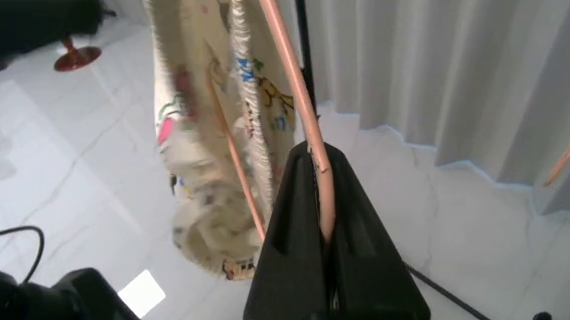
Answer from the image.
The depth of the point at (519, 34) is 97 centimeters.
In this photo, of the point at (418, 111) and the point at (535, 285), the more distant one is the point at (418, 111).
In this image, the depth of the point at (434, 155) is roughly 148 centimeters.
Relative to the camera, the point at (132, 245) sits at a depth of 143 centimeters.
Along the camera's viewing axis, the point at (562, 301) is 101 centimeters out.
The point at (17, 103) lies at roughly 249 centimeters from the camera.
